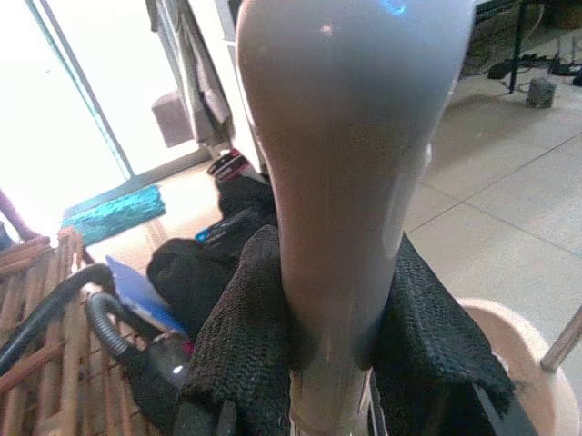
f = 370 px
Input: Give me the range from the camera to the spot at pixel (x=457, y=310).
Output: About 0.064 meters.
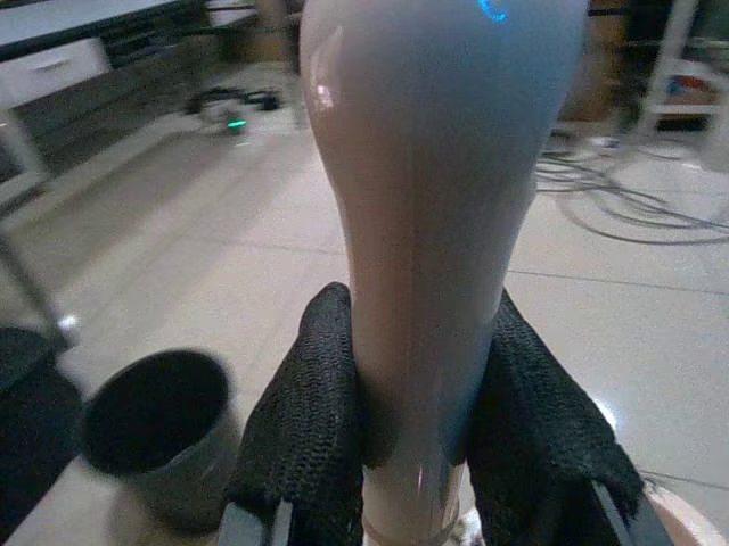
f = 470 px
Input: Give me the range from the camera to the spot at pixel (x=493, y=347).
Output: About 0.068 meters.
